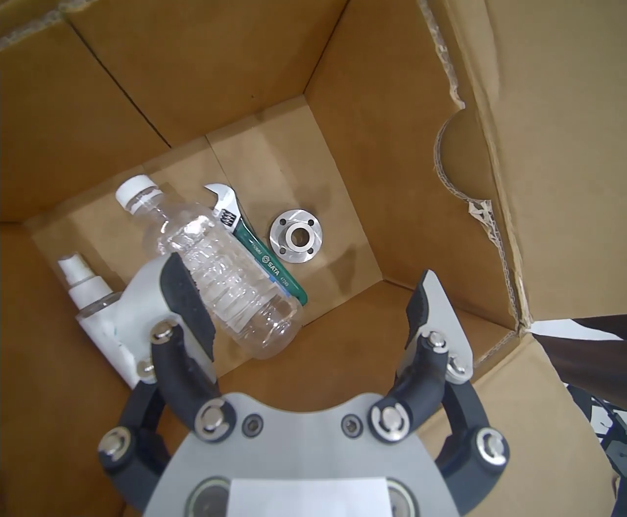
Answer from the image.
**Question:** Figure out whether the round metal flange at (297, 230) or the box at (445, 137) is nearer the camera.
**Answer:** box

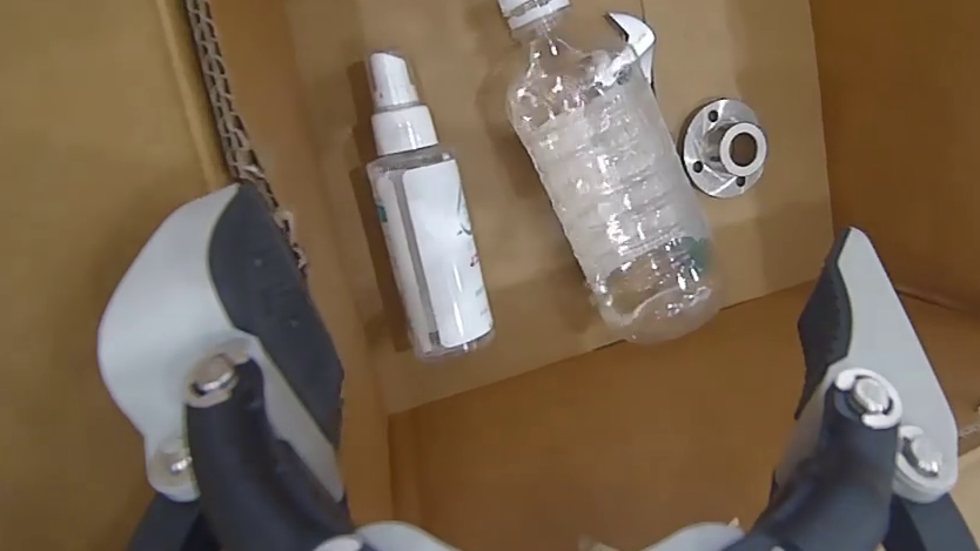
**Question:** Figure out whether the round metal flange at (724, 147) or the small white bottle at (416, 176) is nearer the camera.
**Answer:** small white bottle

